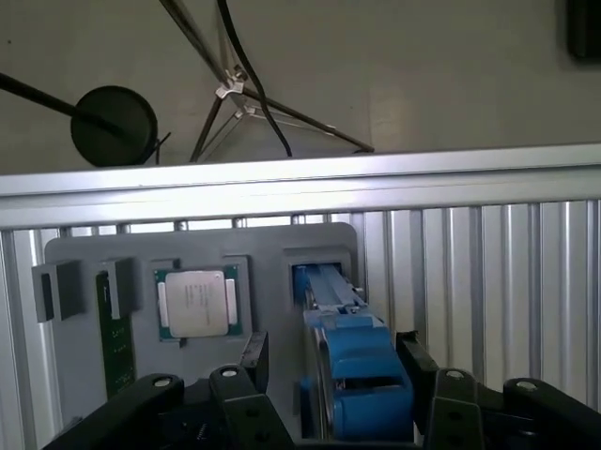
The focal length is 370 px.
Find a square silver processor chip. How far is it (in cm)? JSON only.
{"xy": [197, 297], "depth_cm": 23.5}
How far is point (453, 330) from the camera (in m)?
0.256
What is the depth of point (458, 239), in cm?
25.6
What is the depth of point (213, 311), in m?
0.236
